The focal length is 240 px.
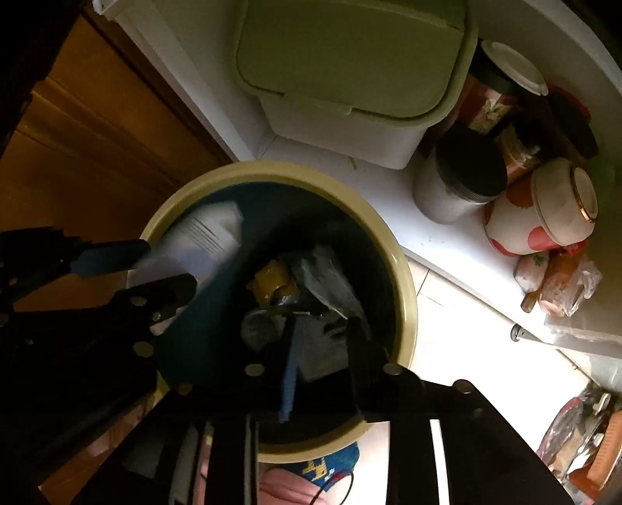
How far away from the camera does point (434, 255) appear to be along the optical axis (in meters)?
0.313

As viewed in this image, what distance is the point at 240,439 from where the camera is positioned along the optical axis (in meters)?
0.049

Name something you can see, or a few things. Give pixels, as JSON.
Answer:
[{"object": "packet", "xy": [202, 241]}, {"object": "yellow wrapper", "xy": [272, 282]}]

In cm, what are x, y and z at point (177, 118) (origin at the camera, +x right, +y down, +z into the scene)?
(-16.1, -16.3, 19.6)

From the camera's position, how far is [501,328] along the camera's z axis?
342 millimetres

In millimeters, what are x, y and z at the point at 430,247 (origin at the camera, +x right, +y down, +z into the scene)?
(153, -23, 312)

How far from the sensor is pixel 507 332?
0.340 m

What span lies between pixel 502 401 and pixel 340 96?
58.2 cm

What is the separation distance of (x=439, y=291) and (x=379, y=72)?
33.0 centimetres

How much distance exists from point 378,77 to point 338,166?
172mm

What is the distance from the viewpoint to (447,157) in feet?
0.673

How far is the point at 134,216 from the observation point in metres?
0.218

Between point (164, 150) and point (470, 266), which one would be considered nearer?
point (164, 150)

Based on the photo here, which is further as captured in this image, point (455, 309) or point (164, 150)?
point (455, 309)

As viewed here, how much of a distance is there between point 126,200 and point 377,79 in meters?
0.274

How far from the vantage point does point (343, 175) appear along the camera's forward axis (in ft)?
1.009

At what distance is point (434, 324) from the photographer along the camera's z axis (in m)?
0.363

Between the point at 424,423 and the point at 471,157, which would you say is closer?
the point at 424,423
